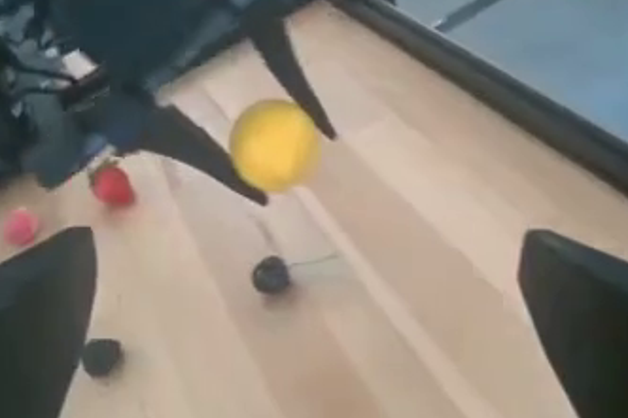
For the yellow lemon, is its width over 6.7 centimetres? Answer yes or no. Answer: no
